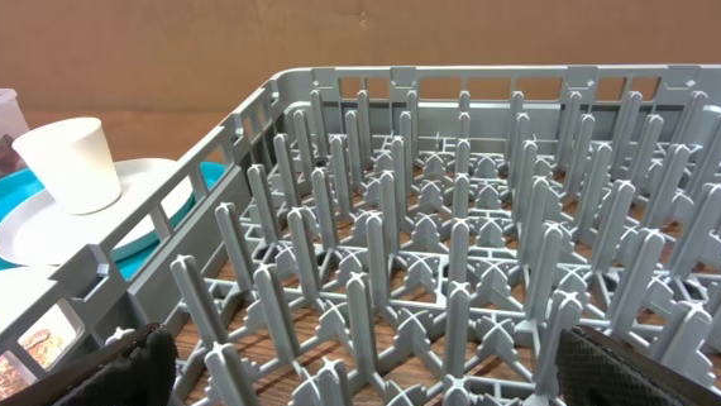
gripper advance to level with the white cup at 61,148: 29.7 cm
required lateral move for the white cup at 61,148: left
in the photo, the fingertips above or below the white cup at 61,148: below
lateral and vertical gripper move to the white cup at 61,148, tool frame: 29.2 cm left and 4.9 cm down
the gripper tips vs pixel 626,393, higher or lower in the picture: higher
